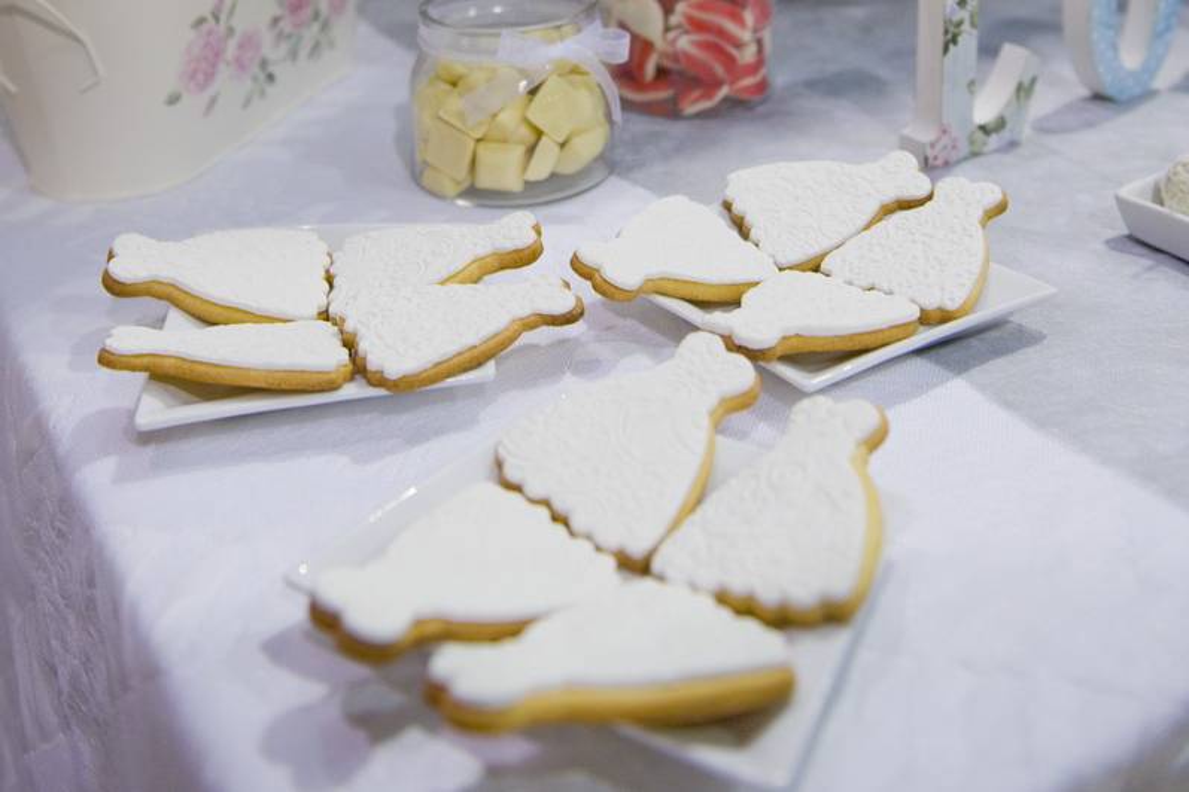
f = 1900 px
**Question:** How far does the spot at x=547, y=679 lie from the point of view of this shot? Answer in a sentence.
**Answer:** It's 58.3 cm away.

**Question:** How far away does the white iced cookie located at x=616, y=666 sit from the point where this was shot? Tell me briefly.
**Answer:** About 59.4 cm from the camera.

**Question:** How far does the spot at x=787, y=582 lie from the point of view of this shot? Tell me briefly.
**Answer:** 63.4 cm from the camera.

